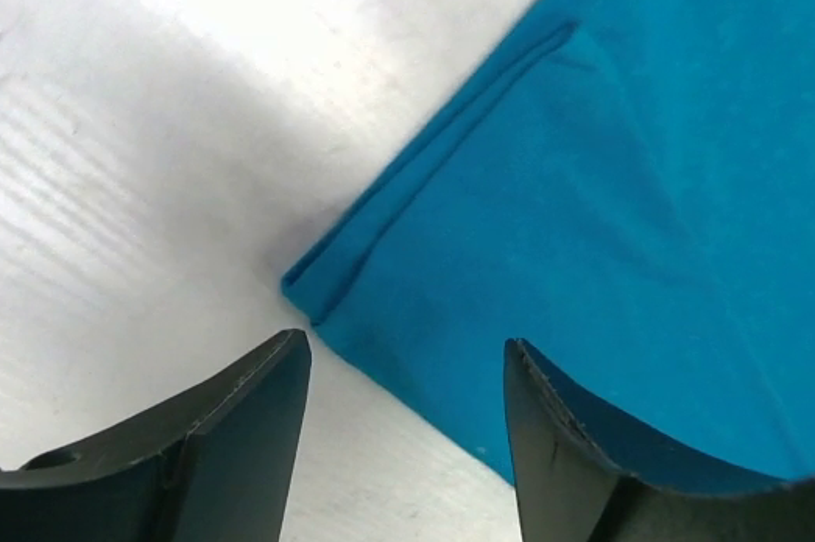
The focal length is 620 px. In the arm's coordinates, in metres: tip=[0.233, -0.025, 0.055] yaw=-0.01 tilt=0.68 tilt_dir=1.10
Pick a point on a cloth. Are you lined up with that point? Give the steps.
Cloth: pixel (667, 190)
Spot straight below the gripper: (364, 299)
Offset right in the picture ≈ 0.109 m
Offset up in the picture ≈ 0.028 m
Picture right, in the arm's axes = (cos(yaw), sin(yaw)) = (cos(-0.01), sin(-0.01)) = (1.000, -0.010)
Picture up, in the arm's axes = (-sin(yaw), cos(yaw)) = (0.010, 1.000)
Move = offset right · picture right + offset up · picture up = 0.109 · (1.000, -0.010) + 0.028 · (0.010, 1.000) = (0.109, 0.027) m
Goal = tip + move = (0.233, -0.025) + (0.109, 0.027) = (0.342, 0.002) m
Length of the move = √(0.109² + 0.027²) = 0.112 m
Lined up (within 0.02 m)? 0.112 ≥ 0.02, so no
